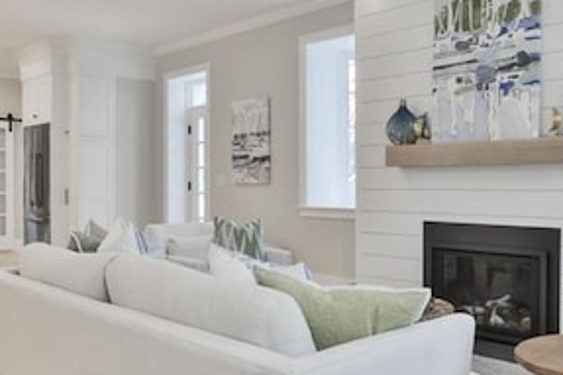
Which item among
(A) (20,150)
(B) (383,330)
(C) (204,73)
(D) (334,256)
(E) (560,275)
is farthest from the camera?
(A) (20,150)

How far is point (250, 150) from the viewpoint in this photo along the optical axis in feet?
21.7

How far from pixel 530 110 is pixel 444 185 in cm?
80

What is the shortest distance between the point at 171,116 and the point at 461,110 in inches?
182

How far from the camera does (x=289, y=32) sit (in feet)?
20.3

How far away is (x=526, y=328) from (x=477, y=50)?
5.95 ft

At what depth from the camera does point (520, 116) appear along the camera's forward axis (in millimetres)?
3767

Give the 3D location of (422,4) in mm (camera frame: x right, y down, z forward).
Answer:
(994, -1268, 4378)

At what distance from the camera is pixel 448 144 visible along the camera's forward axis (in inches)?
162

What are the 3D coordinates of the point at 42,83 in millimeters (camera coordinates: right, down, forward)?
(-2832, -1240, 8102)

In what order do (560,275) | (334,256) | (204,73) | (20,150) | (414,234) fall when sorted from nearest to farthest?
(560,275) → (414,234) → (334,256) → (204,73) → (20,150)

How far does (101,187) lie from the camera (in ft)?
25.6

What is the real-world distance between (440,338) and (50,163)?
22.4 ft

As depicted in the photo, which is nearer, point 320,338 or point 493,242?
point 320,338

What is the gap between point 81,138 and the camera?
7.69 meters

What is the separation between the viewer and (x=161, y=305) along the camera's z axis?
82.8 inches

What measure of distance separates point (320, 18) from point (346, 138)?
43.8 inches

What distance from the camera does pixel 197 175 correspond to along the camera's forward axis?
7.82m

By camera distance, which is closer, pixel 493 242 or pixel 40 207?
pixel 493 242

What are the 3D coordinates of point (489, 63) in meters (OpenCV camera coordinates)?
(1.33, -0.79, 3.95)

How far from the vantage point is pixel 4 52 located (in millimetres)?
8671

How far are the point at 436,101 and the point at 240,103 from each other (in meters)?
2.90
